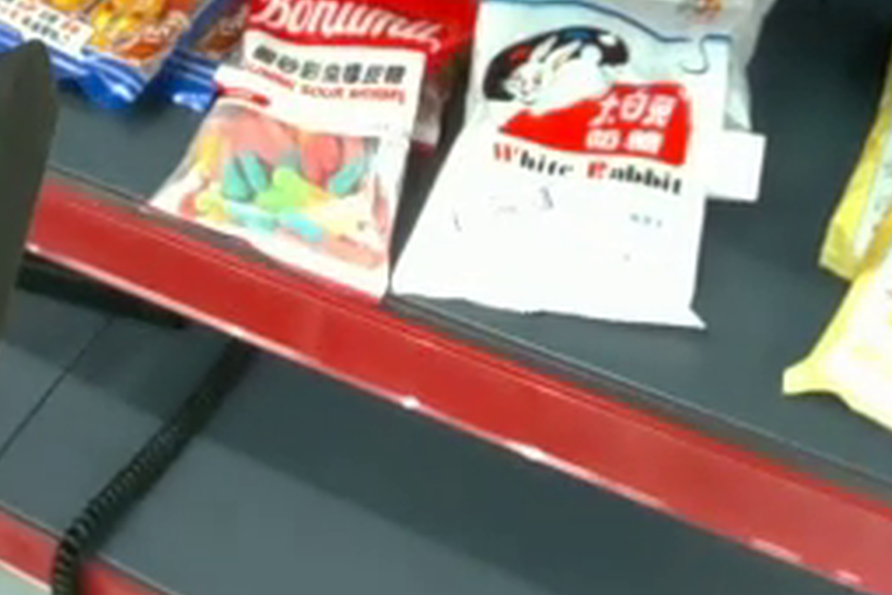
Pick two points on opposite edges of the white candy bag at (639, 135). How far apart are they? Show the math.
True size: about 12.8 cm
Edge pixels: (471, 96), (736, 158)
Size in pixels = sqrt((736 - 471)^2 + (158 - 96)^2) = 272 px
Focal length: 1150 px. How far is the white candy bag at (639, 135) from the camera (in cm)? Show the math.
Distance from the camera = focal length * true size / size in pixels = 1150 * 12.8 / 272 = 54.1 cm
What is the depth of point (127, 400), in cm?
93.7
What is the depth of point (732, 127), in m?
0.58
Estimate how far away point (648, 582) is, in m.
0.83
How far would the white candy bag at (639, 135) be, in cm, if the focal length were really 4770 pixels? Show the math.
Distance from the camera = focal length * true size / size in pixels = 4770 * 12.8 / 272 = 224.5 cm
